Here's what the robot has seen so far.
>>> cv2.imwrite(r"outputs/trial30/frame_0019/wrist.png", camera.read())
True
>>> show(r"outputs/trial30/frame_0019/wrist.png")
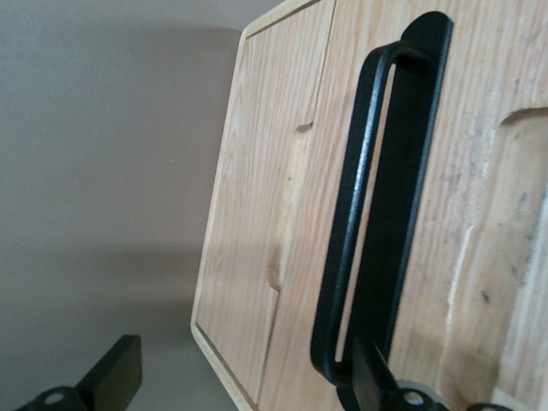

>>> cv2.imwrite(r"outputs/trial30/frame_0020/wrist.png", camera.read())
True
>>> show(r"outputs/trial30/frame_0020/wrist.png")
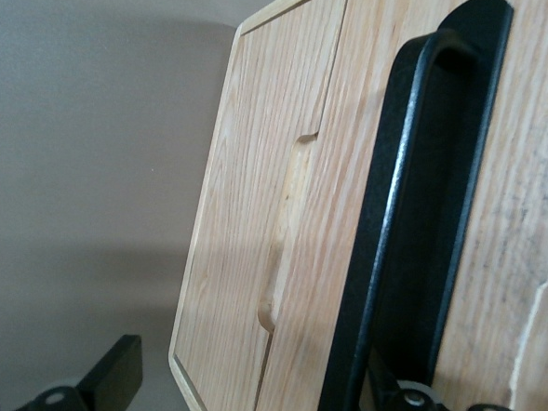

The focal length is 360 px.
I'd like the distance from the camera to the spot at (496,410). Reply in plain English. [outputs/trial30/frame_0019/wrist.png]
The camera sees the spot at (496,410) at a depth of 0.094m.
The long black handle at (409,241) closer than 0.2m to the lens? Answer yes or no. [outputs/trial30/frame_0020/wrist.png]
Yes.
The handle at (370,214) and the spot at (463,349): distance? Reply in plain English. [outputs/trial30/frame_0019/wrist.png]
The actual distance between the handle at (370,214) and the spot at (463,349) is close to 0.071m.
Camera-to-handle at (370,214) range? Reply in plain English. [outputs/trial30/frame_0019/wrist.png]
The handle at (370,214) lies at roughly 0.181m from the camera.
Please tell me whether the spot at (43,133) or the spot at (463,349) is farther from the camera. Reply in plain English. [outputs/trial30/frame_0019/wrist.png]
Comparing the spot at (43,133) with the spot at (463,349), the object at greater depth is the spot at (43,133).
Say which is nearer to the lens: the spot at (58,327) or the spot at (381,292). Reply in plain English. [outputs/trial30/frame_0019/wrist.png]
Between the spot at (58,327) and the spot at (381,292), the lens is nearest to the spot at (381,292).
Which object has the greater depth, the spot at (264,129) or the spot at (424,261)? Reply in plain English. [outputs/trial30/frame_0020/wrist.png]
Between the spot at (264,129) and the spot at (424,261), the greater distance from the camera belongs to the spot at (264,129).
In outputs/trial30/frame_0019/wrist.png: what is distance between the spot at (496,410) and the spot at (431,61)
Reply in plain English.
The real-world distance between the spot at (496,410) and the spot at (431,61) is approximately 0.137m.
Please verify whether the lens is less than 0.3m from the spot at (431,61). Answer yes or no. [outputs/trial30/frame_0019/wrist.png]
Yes.
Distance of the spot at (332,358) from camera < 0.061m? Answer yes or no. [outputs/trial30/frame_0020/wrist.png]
No.
